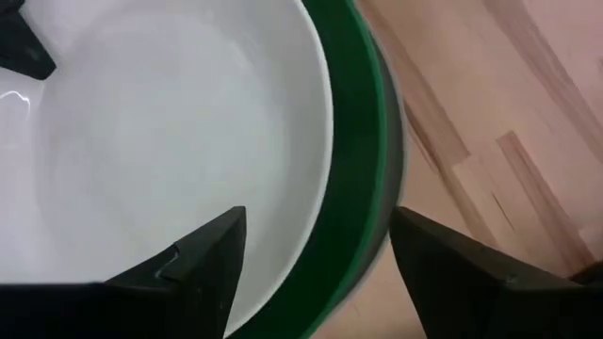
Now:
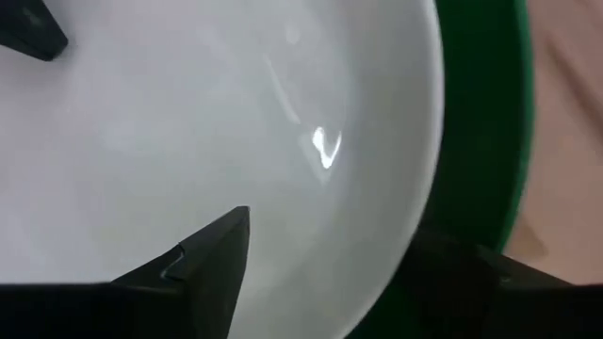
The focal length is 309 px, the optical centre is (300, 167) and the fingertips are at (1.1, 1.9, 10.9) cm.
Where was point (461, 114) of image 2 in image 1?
[342, 134]
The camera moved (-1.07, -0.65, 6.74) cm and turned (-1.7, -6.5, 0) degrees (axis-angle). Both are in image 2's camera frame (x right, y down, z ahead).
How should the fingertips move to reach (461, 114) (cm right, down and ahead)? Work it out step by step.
Same point in image 1: (342, 134)
Lens distortion: small
Without the rotation = (342, 134) rotated by (1.7, 6.5, 0) degrees = (379, 124)
Shift in x = 379 − 461 = -82 px
Pixels from centre = 379 − 300 = 79 px
Depth = (focal length × move right − pixels from centre × move ahead) ÷ shift = (309 × (-1.07) − 79 × 6.74) ÷ (-82) = (-330.63 − 532.46) ÷ (-82) = -863.09 ÷ (-82) = 10.5 cm
Right of the camera = (x − centre x) × depth ÷ focal length = (461 − 300) × 10.5 ÷ 309 = 5.5 cm
Down from the camera = (y − centre y) × depth ÷ focal length = (114 − 167) × 10.5 ÷ 309 = -1.8 cm
Offset = (right, down, depth) − fingertips = (5.5, -1.8, 10.5) − (1.1, 1.9, 10.9) = (4.4, -3.7, -0.4) cm
Would closing now pinch that exact spot? no
